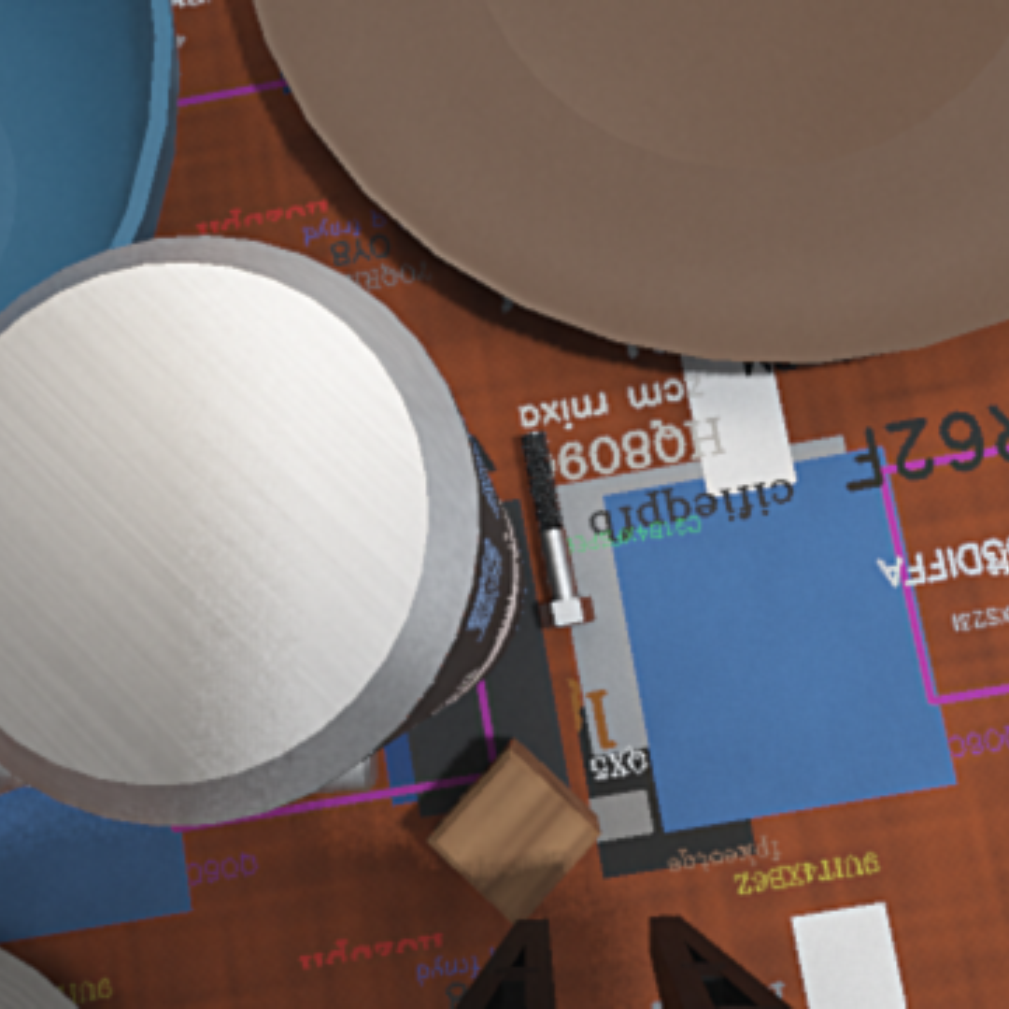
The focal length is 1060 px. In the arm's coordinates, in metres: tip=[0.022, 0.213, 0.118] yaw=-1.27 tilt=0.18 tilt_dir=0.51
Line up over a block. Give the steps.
Block: at (517, 831)
Spot straight below the gripper: (586, 842)
Error right in the image ~ -0.013 m
Error up in the image ~ 0.007 m
Image right, in the arm's axes = (cos(yaw), sin(yaw)) = (cos(-1.27), sin(-1.27)) = (0.296, -0.955)
Image up, in the arm's axes = (-sin(yaw), cos(yaw)) = (0.955, 0.296)
Move = error right * image right + error up * image up = -0.013 * (0.296, -0.955) + 0.007 * (0.955, 0.296) = (0.003, 0.014) m
New position = tip + move = (0.022, 0.213) + (0.003, 0.014) = (0.025, 0.227) m
Distance to move = sqrt(0.003**2 + 0.014**2) = 0.014 m
Lined up before moving (within 0.02 m)? 0.014 < 0.02, so yes
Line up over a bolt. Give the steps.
Bolt: at (553, 539)
Spot straight below the gripper: (586, 842)
Error right in the image ~ -0.005 m
Error up in the image ~ 0.061 m
Image right, in the arm's axes = (cos(yaw), sin(yaw)) = (cos(-1.27), sin(-1.27)) = (0.296, -0.955)
Image up, in the arm's axes = (-sin(yaw), cos(yaw)) = (0.955, 0.296)
Move = error right * image right + error up * image up = -0.005 * (0.296, -0.955) + 0.061 * (0.955, 0.296) = (0.057, 0.023) m
New position = tip + move = (0.022, 0.213) + (0.057, 0.023) = (0.079, 0.236) m
Distance to move = sqrt(0.057**2 + 0.023**2) = 0.061 m
Lined up before moving (within 0.02 m)? 0.061 >= 0.02, so no
